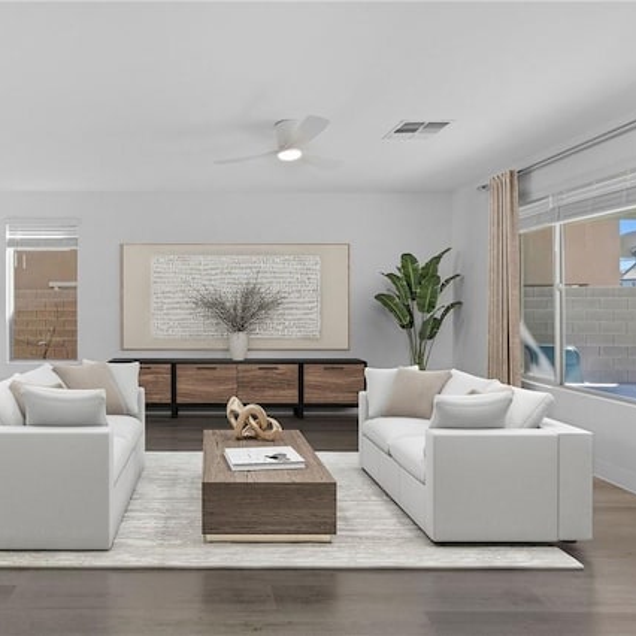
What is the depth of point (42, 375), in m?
4.551
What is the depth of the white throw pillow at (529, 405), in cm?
357.2
